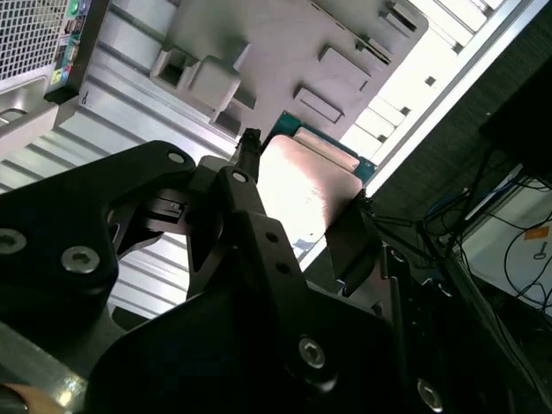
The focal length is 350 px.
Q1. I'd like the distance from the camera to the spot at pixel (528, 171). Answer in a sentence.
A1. The spot at pixel (528, 171) appears at a camera distance of 1.058m.

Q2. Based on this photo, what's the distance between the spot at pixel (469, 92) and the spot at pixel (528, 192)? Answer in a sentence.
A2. The distance separating the spot at pixel (469, 92) and the spot at pixel (528, 192) is roughly 0.421m.

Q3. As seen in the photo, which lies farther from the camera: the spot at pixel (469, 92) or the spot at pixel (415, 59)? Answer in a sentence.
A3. Given the spot at pixel (469, 92) and the spot at pixel (415, 59), the farther one from the lens is the spot at pixel (469, 92).

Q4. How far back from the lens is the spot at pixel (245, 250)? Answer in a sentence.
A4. As far as I can tell, the spot at pixel (245, 250) is 0.081m from the camera.

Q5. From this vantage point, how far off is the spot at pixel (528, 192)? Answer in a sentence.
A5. As far as I can tell, the spot at pixel (528, 192) is 1.243m from the camera.

